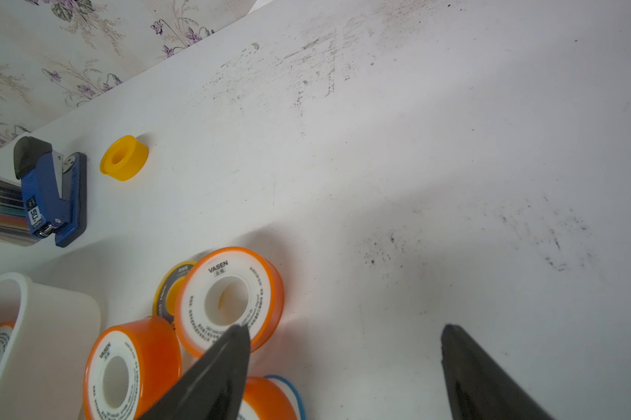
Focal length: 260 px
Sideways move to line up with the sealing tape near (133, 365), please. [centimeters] 14.2 left
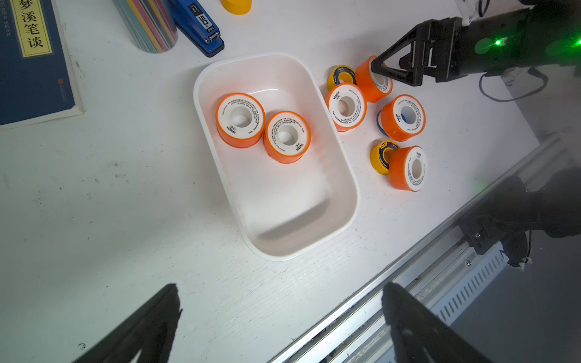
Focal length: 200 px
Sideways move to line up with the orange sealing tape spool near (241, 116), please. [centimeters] 6.8 left
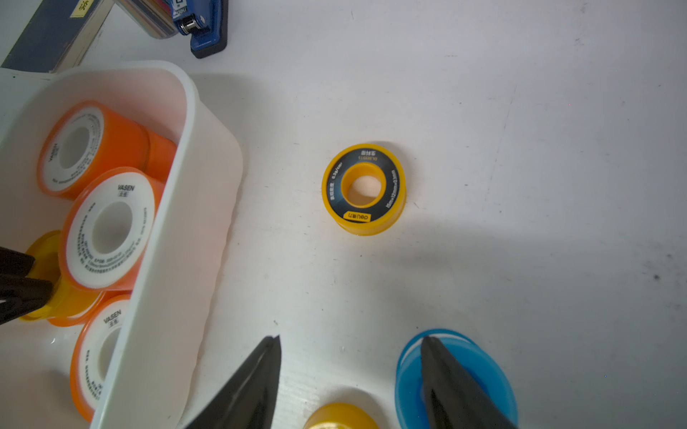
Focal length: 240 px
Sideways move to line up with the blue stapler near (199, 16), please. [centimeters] 13.5 left
